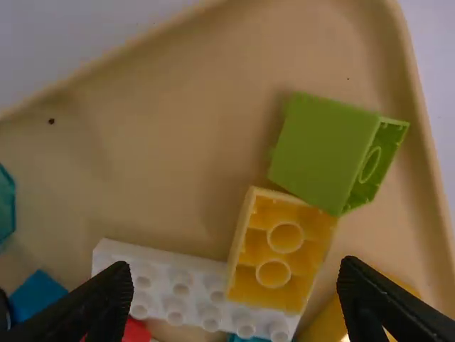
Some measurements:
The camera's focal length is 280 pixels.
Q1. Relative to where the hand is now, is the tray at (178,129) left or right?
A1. I'd say left.

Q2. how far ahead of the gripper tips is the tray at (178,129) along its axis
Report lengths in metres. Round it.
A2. 0.04 m or so.

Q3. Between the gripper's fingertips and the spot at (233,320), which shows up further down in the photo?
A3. The spot at (233,320) is further down in the photo.

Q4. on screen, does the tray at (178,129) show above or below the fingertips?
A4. In the frame, the tray at (178,129) is above the fingertips.

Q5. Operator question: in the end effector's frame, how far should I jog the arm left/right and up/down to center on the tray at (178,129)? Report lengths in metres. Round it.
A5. Go 0.02 m left and 0.04 m up.

